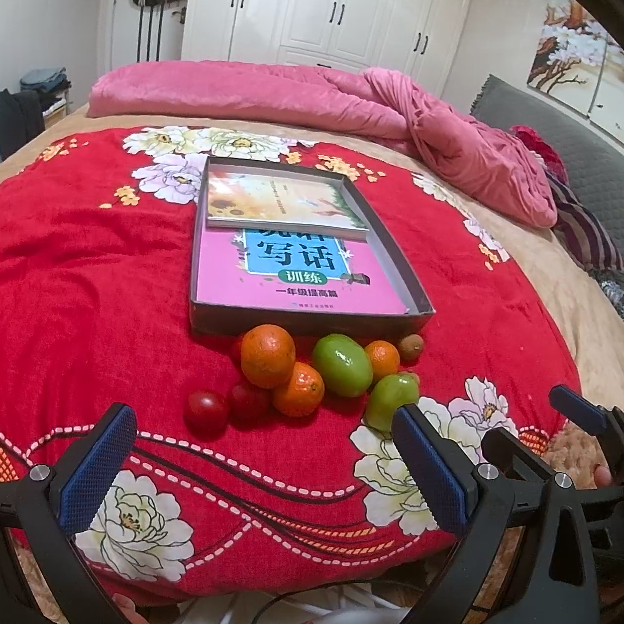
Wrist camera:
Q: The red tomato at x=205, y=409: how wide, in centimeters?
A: 2.9 cm
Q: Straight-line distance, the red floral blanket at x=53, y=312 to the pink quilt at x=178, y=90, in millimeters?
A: 704 mm
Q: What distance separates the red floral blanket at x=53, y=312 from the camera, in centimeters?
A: 22.4 cm
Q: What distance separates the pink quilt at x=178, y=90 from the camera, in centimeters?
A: 61.2 cm
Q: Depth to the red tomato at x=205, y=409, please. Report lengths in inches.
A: 7.5 in
